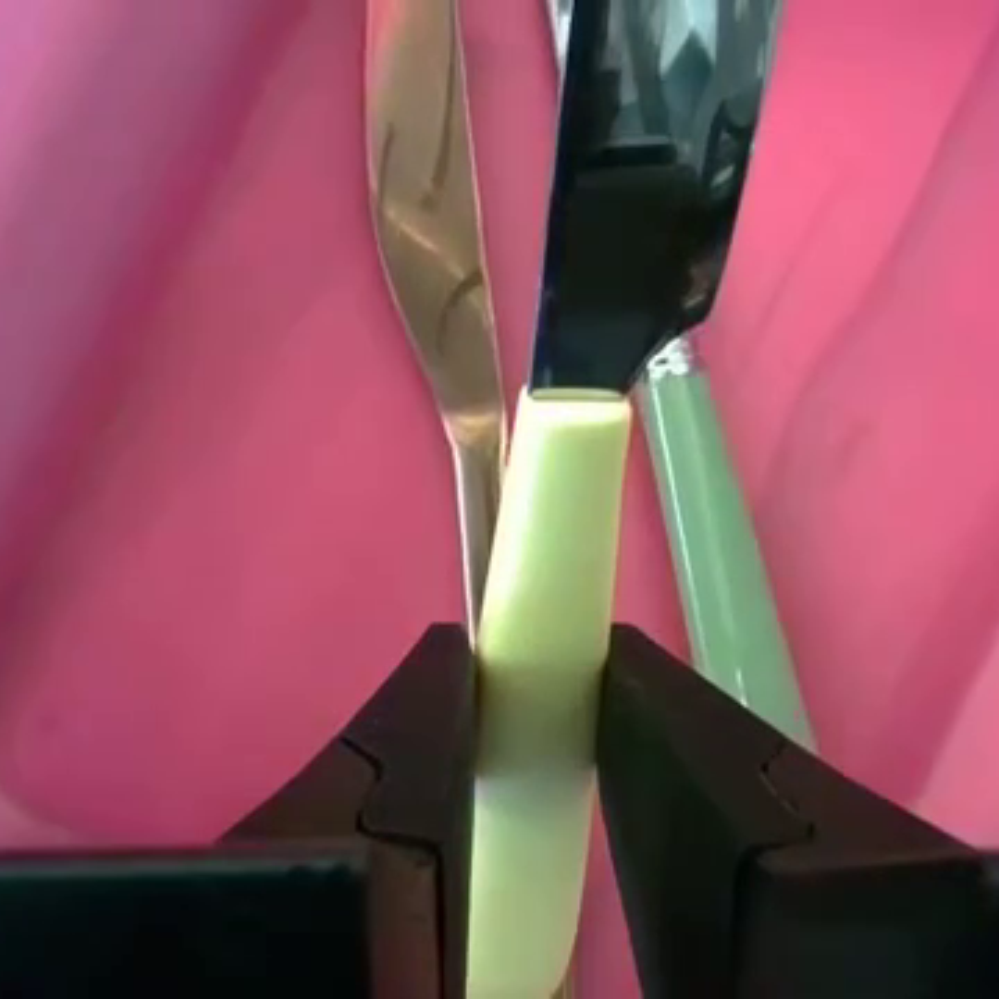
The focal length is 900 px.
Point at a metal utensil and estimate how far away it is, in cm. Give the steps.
Pixel: (431, 251)
Endpoints: (399, 313), (493, 302)
Apparent size = sqrt((493 - 399)^2 + (313 - 302)^2) = 95 px
True size ≈ 1.7 cm
Distance = focal length * true size / apparent size = 900 * 1.7 / 95 = 16.1 cm
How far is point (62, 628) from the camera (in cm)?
17.2
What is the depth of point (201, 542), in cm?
17.2
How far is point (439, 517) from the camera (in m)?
0.169
